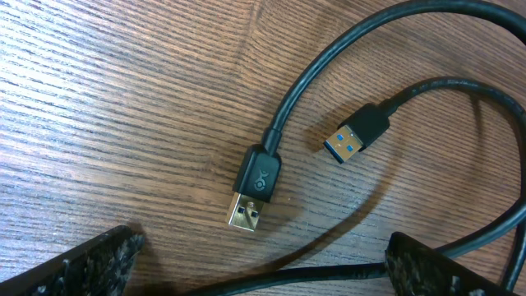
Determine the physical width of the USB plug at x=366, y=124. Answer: roughly 1.4 cm
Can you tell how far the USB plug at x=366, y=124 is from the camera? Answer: roughly 11.4 cm
